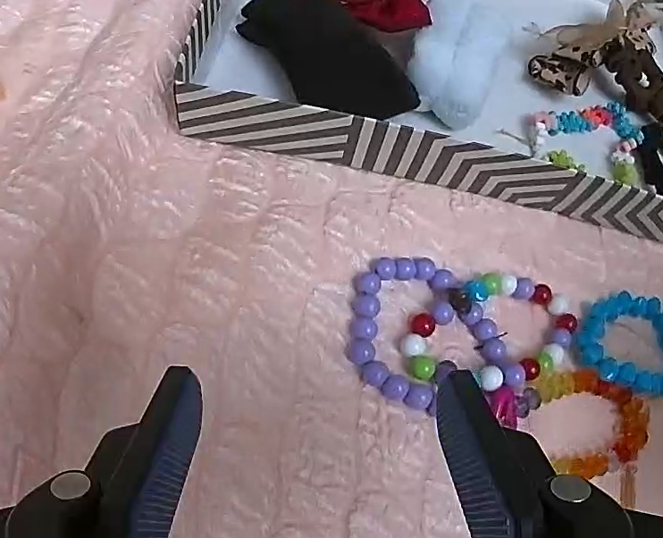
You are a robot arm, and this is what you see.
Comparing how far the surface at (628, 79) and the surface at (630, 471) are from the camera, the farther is the surface at (628, 79).
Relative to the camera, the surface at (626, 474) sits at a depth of 19 cm.
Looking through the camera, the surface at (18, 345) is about 16 cm away.
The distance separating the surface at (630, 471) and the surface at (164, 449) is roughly 19 cm.
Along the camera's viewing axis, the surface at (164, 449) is 9 cm out.
